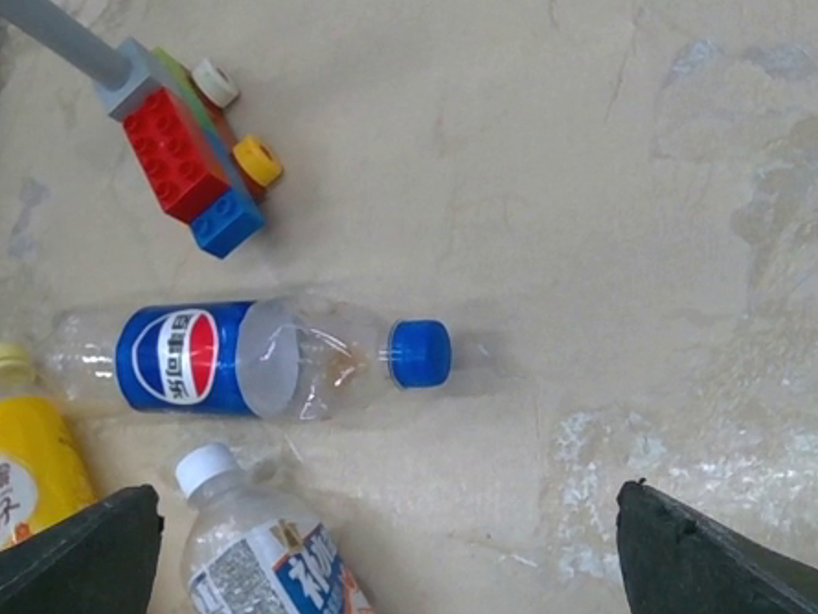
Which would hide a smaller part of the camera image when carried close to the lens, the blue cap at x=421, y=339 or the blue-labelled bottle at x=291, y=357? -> The blue cap.
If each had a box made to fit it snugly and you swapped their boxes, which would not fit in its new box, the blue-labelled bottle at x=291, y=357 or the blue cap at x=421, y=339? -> The blue-labelled bottle.
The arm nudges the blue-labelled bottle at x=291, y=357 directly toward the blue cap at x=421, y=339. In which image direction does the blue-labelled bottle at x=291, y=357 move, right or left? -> Right.
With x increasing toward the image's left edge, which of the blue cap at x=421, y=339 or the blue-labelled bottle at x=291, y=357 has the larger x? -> The blue-labelled bottle.
